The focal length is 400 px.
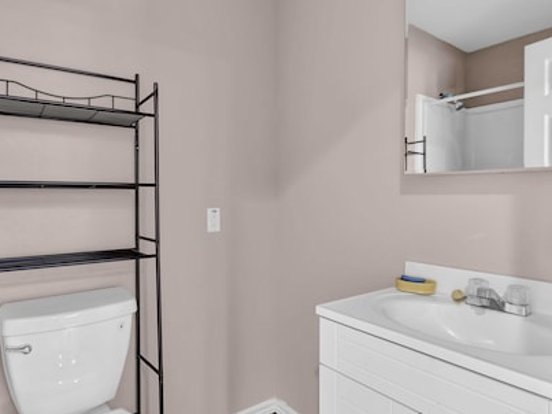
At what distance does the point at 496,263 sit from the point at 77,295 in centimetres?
148

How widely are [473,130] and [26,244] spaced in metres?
1.62

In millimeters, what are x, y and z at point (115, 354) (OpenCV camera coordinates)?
(-599, 548, 1419)

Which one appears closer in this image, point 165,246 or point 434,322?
point 434,322

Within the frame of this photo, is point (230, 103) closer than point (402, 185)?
No

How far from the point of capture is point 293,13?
2.07 meters

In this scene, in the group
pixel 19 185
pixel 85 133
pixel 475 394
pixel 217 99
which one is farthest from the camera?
pixel 217 99

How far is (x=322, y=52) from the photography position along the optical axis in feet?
6.27

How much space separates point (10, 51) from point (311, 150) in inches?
51.7

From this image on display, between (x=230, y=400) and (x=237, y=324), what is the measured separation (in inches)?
15.3

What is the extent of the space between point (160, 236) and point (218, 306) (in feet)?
1.56

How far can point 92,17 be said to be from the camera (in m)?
1.56

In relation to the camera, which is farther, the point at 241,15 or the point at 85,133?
the point at 241,15

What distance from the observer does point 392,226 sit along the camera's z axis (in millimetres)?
1636

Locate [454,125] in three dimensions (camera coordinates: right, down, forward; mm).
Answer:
(607, -281, 1452)

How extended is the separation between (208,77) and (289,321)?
130cm

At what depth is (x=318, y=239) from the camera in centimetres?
194

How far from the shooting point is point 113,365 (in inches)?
55.7

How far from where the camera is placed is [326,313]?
1.26 meters

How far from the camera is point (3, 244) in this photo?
134cm

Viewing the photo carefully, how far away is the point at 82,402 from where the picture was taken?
135 centimetres

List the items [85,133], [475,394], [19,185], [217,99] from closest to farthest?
1. [475,394]
2. [19,185]
3. [85,133]
4. [217,99]

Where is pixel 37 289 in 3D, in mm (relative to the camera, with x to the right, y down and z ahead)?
(-904, 314, 1418)
